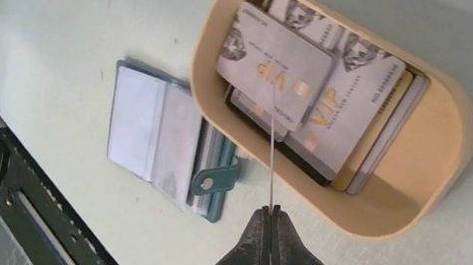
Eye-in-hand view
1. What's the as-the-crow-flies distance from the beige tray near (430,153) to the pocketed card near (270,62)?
The 3D distance between the beige tray near (430,153) and the pocketed card near (270,62) comes to 0.118 m.
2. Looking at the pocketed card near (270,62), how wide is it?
The real width of the pocketed card near (270,62) is roughly 0.054 m.
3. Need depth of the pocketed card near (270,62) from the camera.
Relative to the camera, the pocketed card near (270,62) sits at a depth of 0.285 m.
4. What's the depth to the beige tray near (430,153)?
The estimated depth of the beige tray near (430,153) from the camera is 0.250 m.
